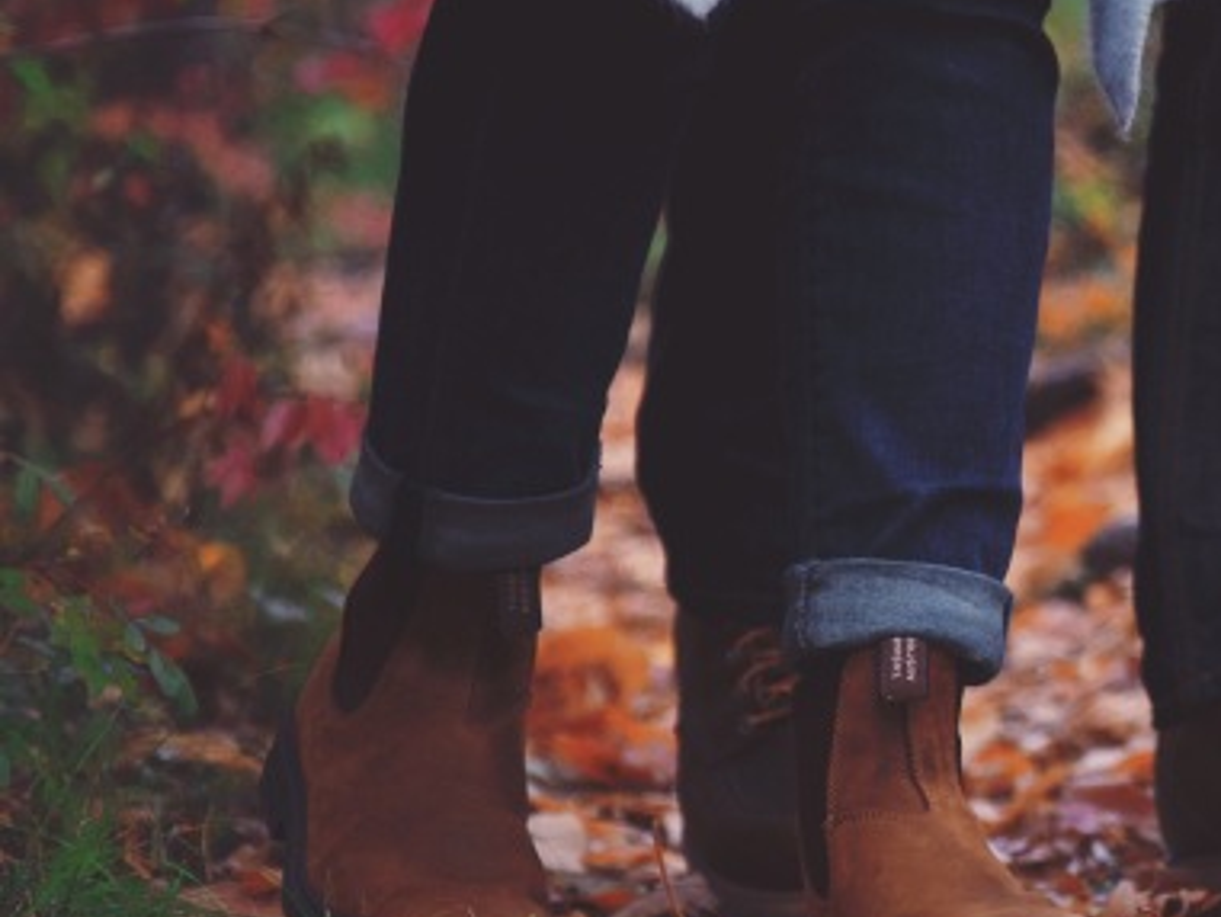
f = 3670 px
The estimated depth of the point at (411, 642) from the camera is 6.1 ft.
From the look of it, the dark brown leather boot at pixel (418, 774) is 6.1 ft from the camera.
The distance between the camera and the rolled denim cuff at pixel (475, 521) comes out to 6.0 ft.
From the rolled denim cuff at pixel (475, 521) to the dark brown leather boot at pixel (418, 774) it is 0.4 ft.
